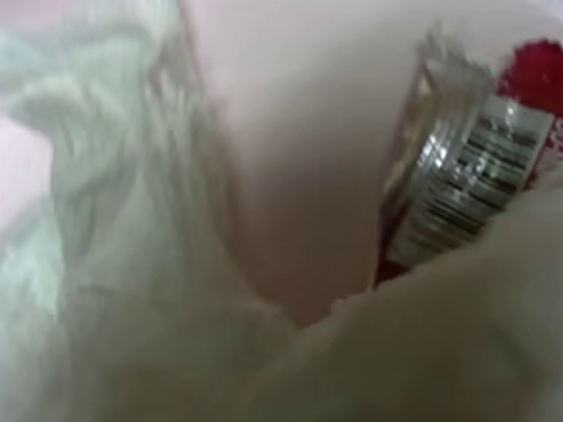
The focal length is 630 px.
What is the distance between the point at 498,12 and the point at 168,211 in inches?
2.71

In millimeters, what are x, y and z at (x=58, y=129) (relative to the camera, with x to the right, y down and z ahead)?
(-42, -15, 119)

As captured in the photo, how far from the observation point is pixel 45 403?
0.118 m

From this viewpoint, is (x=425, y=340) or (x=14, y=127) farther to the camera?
(x=14, y=127)

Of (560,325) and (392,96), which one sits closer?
(560,325)

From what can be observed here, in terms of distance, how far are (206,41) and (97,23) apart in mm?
20

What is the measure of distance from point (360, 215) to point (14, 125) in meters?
0.068

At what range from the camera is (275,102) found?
4.58 inches

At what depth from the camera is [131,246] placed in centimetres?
11.7

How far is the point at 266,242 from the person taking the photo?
0.120 m

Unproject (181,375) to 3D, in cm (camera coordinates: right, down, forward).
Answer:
(-1.8, 3.0, 11.4)

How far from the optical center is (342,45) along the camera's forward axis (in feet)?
0.370

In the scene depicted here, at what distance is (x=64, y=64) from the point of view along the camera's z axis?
11.7 centimetres

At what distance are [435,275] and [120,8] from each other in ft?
0.240

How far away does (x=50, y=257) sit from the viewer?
0.393 ft

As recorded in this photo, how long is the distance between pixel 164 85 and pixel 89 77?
0.014 metres

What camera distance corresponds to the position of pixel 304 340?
11.2cm

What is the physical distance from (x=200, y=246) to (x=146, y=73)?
0.033 meters

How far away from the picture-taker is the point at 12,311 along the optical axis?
0.120m

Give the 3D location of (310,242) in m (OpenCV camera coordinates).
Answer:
(0.006, 0.006, 0.118)
